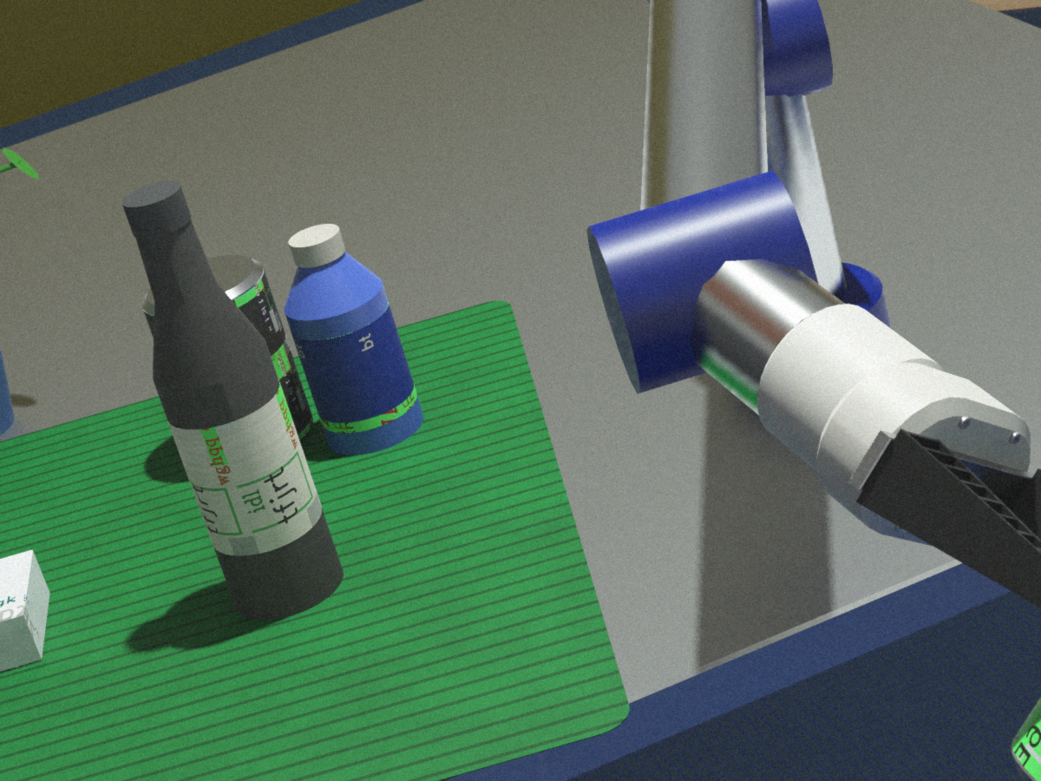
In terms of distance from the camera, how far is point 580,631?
44.37 inches

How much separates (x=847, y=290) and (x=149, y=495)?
0.427 metres

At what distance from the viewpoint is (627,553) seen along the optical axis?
1183 millimetres

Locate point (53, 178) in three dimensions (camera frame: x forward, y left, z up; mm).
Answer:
(1984, 397, 180)

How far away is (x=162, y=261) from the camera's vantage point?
1141 mm

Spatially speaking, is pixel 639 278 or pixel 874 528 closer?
pixel 874 528

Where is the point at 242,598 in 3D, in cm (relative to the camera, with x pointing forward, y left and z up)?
(121.6, 14.5, -10.8)

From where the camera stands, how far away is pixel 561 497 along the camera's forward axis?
125.1 centimetres

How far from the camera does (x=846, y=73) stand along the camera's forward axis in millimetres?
1719

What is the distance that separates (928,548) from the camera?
1.115 meters

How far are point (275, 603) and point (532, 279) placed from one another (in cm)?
39.0

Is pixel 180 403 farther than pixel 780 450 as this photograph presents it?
No

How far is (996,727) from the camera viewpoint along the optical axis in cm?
213.8

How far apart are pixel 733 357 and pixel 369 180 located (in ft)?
2.962

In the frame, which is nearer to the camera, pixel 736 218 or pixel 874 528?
pixel 874 528

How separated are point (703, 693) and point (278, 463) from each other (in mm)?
254

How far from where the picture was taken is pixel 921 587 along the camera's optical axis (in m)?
1.097
